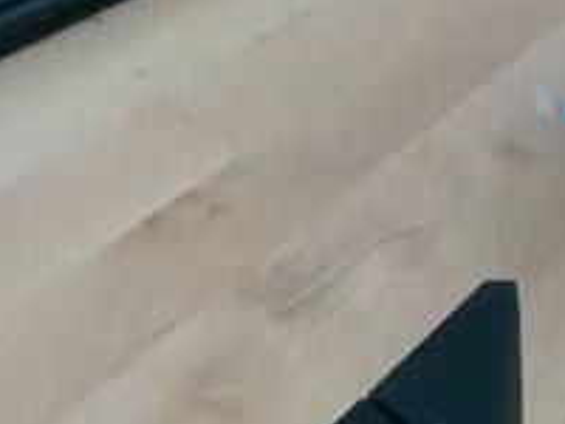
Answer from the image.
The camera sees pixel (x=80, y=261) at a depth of 0.395 meters.
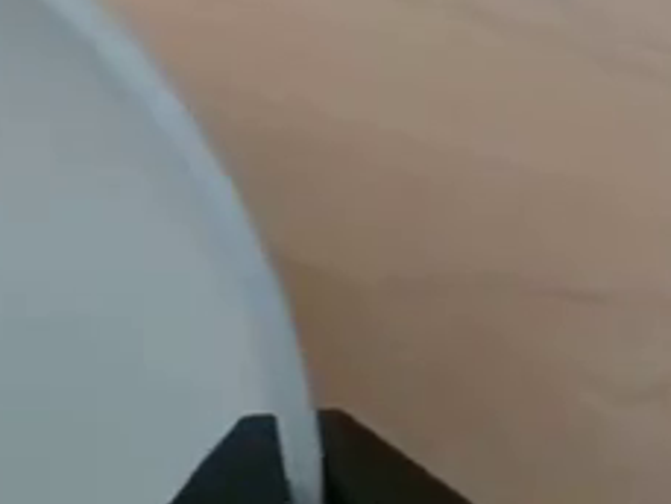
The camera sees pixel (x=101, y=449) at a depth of 0.119 meters.
